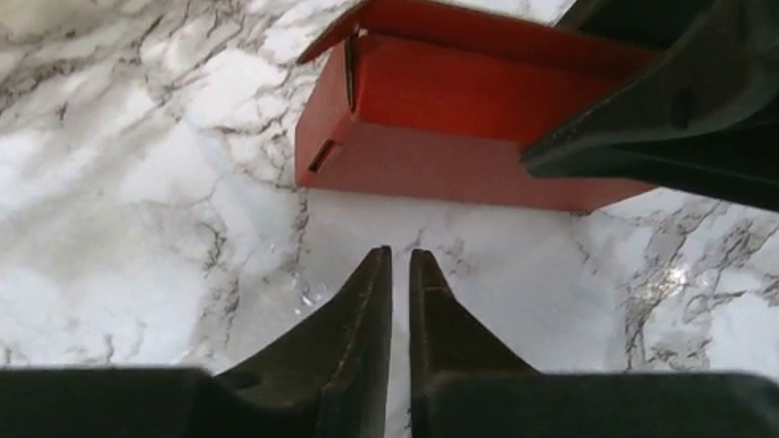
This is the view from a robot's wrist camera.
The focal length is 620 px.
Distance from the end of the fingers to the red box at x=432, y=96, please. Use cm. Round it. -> ~5 cm
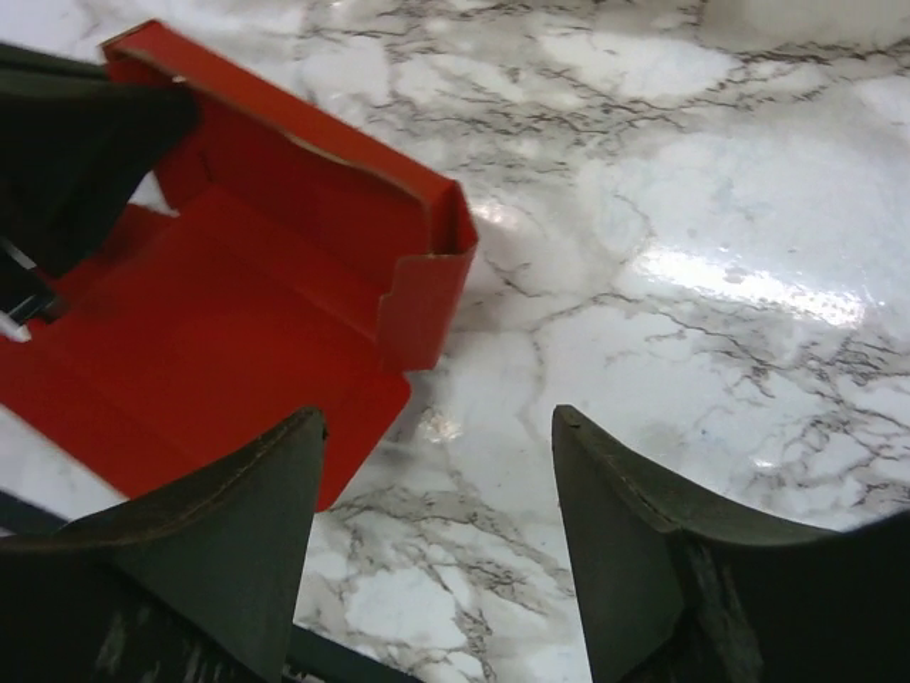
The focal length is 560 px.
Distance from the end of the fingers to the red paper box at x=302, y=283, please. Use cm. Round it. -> ~12 cm
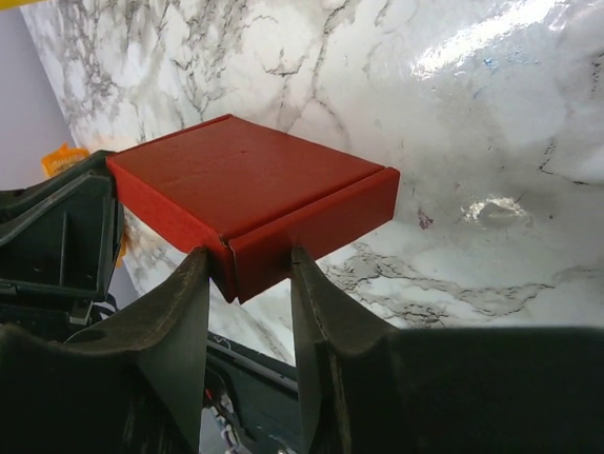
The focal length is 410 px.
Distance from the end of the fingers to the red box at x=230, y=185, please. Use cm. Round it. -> ~3 cm
